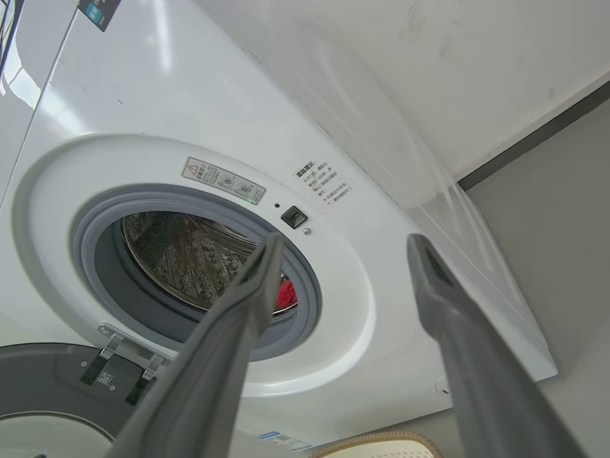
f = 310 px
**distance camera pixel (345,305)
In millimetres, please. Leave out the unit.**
432

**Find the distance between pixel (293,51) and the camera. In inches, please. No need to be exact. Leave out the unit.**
13

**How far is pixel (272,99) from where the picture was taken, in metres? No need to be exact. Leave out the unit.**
0.26

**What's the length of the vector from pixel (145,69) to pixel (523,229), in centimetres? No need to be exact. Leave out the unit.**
78

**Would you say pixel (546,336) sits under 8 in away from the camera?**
No.

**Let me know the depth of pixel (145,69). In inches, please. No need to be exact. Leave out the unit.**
10

